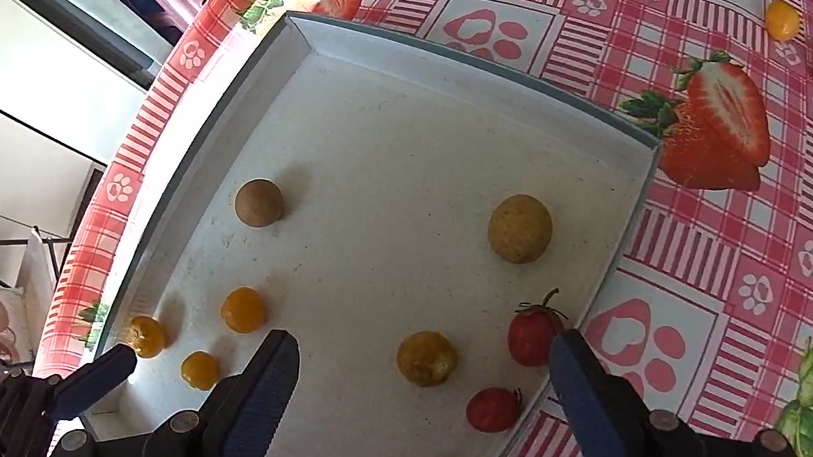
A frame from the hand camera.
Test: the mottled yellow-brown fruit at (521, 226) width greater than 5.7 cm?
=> No
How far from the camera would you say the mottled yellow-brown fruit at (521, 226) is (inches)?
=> Roughly 6.0 in
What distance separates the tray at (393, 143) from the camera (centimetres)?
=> Roughly 20.3 cm
